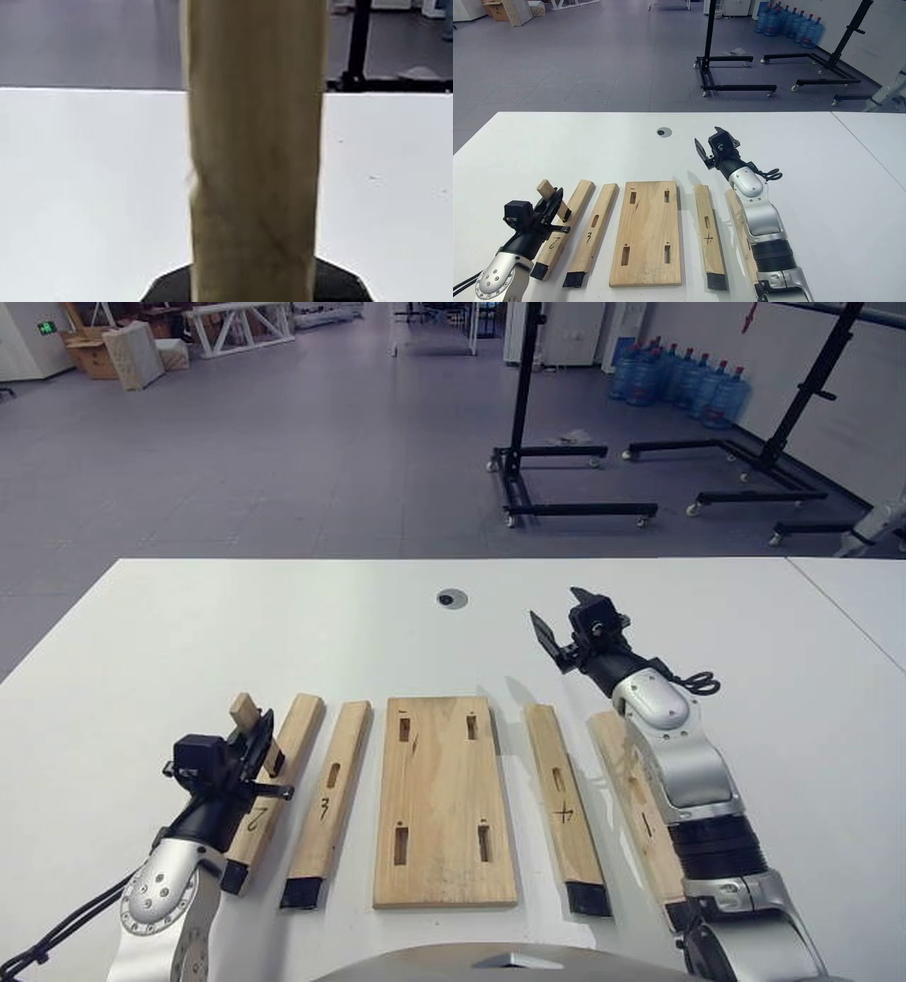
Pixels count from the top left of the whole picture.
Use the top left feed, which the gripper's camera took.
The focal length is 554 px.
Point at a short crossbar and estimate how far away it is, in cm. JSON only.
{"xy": [257, 171], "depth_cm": 5.6}
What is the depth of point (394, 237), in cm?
29.5
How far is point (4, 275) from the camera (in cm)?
24.8
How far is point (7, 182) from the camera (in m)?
0.327
